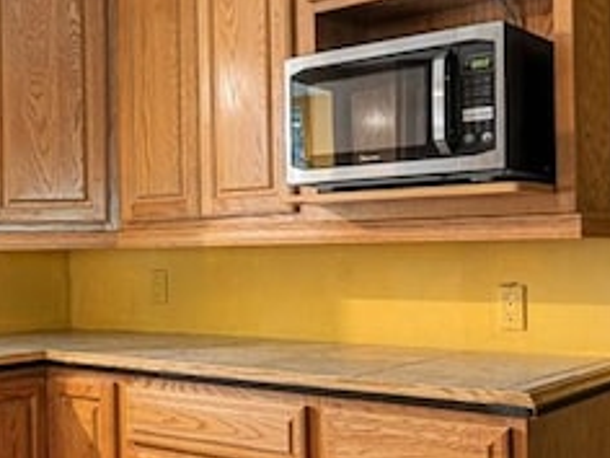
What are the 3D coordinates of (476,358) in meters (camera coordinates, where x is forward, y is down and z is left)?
(2.37, 0.32, -0.42)

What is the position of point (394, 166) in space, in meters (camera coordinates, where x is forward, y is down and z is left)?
(2.18, -0.14, -0.20)

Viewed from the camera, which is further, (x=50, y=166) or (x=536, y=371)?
(x=50, y=166)

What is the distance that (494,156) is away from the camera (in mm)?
2031

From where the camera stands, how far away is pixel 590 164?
2.20 meters

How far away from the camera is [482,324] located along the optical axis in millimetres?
2537

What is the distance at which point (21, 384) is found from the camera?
2.56m

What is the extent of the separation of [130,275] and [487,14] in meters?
1.51

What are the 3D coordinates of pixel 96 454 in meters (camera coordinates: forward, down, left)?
(2.50, 0.61, 0.56)

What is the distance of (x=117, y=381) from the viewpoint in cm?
246

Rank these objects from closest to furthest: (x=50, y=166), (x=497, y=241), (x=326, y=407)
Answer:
(x=326, y=407) < (x=497, y=241) < (x=50, y=166)

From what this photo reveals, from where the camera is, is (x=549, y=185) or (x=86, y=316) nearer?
(x=549, y=185)

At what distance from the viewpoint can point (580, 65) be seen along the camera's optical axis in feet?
7.12

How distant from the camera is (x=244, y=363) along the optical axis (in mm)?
2287

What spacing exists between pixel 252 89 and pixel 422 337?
821 mm

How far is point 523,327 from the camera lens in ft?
8.11

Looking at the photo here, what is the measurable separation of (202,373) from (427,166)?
28.4 inches

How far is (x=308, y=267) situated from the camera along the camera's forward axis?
286cm

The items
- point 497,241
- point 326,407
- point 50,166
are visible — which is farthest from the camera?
point 50,166

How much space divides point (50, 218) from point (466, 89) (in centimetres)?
143

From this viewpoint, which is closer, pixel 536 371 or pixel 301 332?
pixel 536 371

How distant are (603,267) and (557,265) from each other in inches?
4.4

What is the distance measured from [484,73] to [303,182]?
532 millimetres
